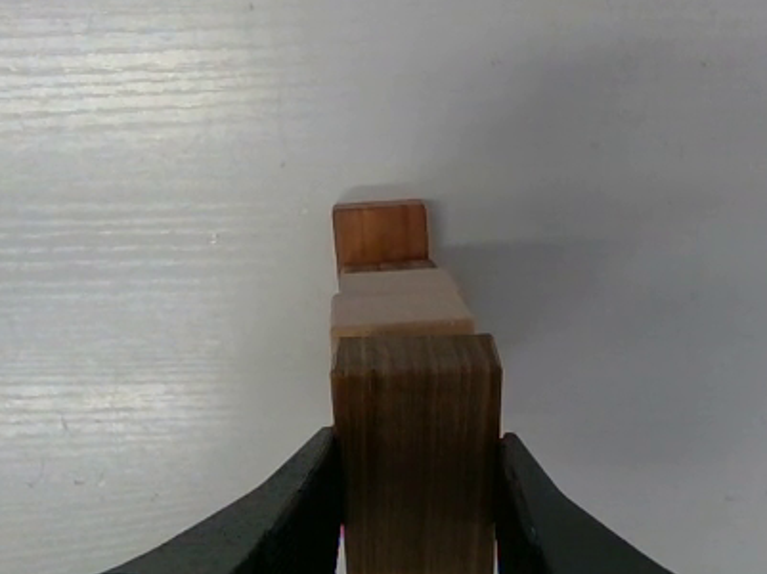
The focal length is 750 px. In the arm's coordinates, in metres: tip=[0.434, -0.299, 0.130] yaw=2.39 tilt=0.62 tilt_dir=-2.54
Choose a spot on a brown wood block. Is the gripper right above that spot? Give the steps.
Brown wood block: pixel (416, 400)
Going straight down, the gripper lands at: (418, 440)
Error right in the picture ≈ -0.001 m
Error up in the picture ≈ 0.011 m
Picture right, in the arm's axes = (cos(yaw), sin(yaw)) = (cos(2.39), sin(2.39)) = (-0.731, 0.683)
Picture up, in the arm's axes = (-sin(yaw), cos(yaw)) = (-0.683, -0.731)
Move = error right × picture right + error up × picture up = -0.001 × (-0.731, 0.683) + 0.011 × (-0.683, -0.731) = (-0.007, -0.009) m
New position = tip + move = (0.434, -0.299) + (-0.007, -0.009) = (0.427, -0.308) m
Length of the move = √((-0.007)² + (-0.009)²) = 0.011 m
Lined up (within 0.02 m)? 0.011 < 0.02, so yes
